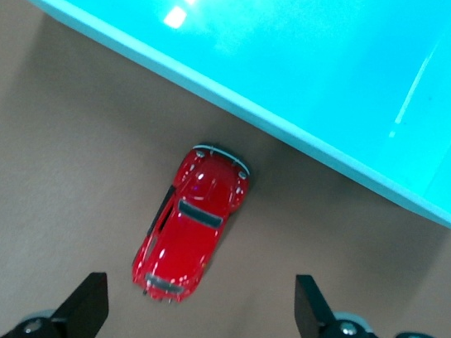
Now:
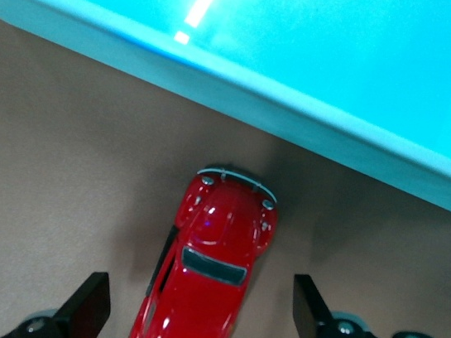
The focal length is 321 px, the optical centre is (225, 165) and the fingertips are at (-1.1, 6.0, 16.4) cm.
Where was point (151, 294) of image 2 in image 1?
[153, 232]
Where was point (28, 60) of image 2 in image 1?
[69, 49]
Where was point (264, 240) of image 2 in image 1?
[237, 201]
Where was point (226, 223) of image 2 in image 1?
[210, 186]
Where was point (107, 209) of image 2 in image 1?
[122, 168]
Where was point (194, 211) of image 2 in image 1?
[188, 175]
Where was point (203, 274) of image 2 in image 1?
[192, 218]
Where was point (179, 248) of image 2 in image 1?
[176, 201]
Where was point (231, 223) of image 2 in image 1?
[214, 186]
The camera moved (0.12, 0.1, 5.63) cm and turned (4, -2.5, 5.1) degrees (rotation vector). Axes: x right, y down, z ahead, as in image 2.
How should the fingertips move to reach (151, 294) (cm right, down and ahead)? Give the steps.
Match in image 1: (153, 232)
Lens distortion: small
Without the rotation = (153, 232) rotated by (-4, 2.5, -5.1) degrees = (174, 261)
Disparity in y = 261 − 294 = -33 px
Pixels from centre = 261 − 165 = 96 px
Depth = (focal length × move down − pixels from centre × move ahead) / disparity = (321 × 0.1 − 96 × 5.63) / (-33) = (32.1 − 540.48) / (-33) = -508.38 / (-33) = 15.4 cm
Right of the camera = (x − centre x) × depth / focal length = (151 − 225) × 15.4 / 321 = -3.6 cm
Down from the camera = (y − centre y) × depth / focal length = (294 − 165) × 15.4 / 321 = 6.2 cm
From the fingertips = (right, down, depth) − fingertips = (-3.6, 6.2, 15.4) − (-1.1, 6.0, 16.4) = (-2.5, 0.2, -1.0) cm
Between the fingers? maybe
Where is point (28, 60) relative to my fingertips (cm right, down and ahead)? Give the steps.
Match in image 1: (69, 49)
Lens distortion: small
Without the rotation = (69, 49) rotated by (-4, 2.5, -5.1) degrees = (81, 89)
Disparity in x = 81 − 28 = 53 px
Pixels from centre = 81 − 225 = -144 px
Depth = (focal length × move right − pixels from centre × move ahead) / disparity = (321 × 0.12 − (-144) × 5.63) / 53 = (38.52 − (-810.72)) / 53 = 849.24 / 53 = 16.0 cm
Right of the camera = (x − centre x) × depth / focal length = (28 − 225) × 16.0 / 321 = -9.8 cm
Down from the camera = (y − centre y) × depth / focal length = (60 − 165) × 16.0 / 321 = -5.2 cm
From the fingertips = (right, down, depth) − fingertips = (-9.8, -5.2, 16.0) − (-1.1, 6.0, 16.4) = (-8.7, -11.2, -0.4) cm
Between the fingers? no
